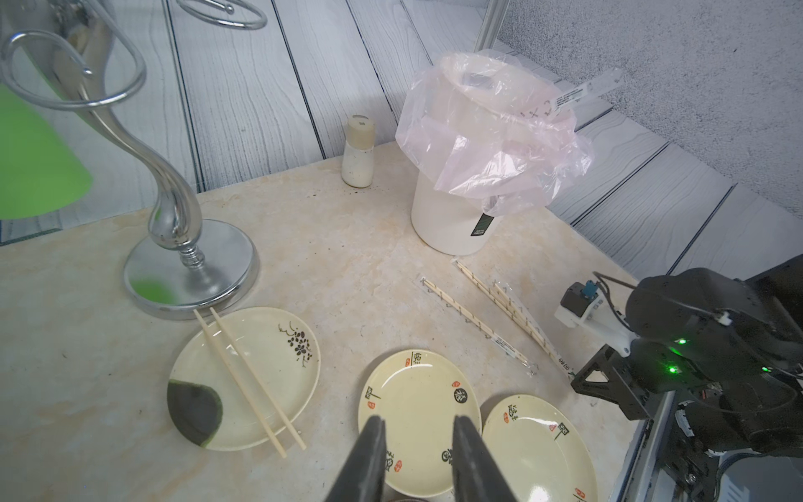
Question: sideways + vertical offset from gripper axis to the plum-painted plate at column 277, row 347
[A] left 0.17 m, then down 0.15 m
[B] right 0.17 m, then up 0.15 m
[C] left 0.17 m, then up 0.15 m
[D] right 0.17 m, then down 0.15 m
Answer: A

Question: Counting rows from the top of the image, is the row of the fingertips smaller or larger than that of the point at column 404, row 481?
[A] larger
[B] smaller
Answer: B

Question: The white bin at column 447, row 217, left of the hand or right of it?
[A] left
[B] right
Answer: B

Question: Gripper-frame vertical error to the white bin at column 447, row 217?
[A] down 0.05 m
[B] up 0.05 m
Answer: A

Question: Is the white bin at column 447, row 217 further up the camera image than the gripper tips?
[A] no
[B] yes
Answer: B

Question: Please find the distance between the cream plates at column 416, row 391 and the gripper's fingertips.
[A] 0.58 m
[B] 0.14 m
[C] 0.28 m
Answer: C

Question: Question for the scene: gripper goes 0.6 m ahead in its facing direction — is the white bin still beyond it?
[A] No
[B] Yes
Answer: A

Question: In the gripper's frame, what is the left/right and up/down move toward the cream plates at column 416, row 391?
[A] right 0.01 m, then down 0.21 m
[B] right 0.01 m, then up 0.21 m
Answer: A

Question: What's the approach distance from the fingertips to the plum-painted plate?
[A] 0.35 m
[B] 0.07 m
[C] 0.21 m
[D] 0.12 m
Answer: C

